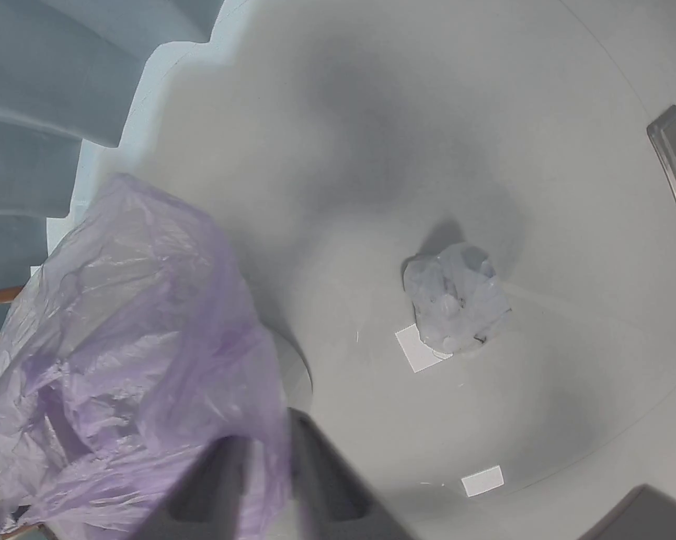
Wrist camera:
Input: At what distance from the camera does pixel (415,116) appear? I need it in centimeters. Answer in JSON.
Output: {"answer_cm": 26.6}
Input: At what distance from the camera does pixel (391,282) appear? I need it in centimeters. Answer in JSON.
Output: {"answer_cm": 29.4}
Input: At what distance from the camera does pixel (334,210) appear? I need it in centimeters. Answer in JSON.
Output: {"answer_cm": 29.6}
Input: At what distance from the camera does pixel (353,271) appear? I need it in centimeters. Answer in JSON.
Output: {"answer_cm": 29.9}
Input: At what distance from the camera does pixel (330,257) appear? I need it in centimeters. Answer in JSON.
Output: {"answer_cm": 30.3}
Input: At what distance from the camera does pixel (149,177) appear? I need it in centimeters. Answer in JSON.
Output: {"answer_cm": 32.8}
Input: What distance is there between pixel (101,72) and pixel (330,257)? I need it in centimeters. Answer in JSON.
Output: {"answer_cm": 40.8}
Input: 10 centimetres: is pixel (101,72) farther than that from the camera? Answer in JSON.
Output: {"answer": true}
